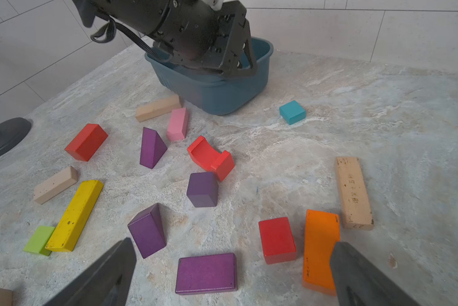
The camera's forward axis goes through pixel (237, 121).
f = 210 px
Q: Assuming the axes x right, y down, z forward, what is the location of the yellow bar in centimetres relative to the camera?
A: (-21.3, 12.8, 25.9)
